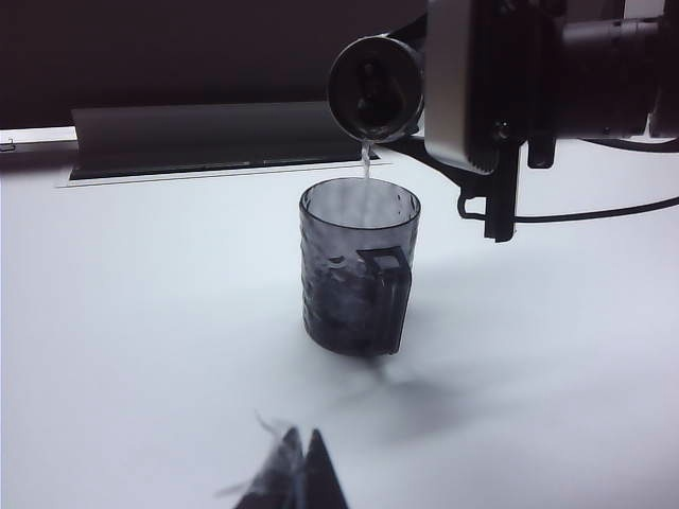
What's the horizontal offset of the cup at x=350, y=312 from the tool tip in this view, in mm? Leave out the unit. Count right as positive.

+9

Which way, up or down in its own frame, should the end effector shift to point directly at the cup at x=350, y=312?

down

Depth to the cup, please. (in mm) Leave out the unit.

302

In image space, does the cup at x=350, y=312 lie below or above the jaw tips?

above

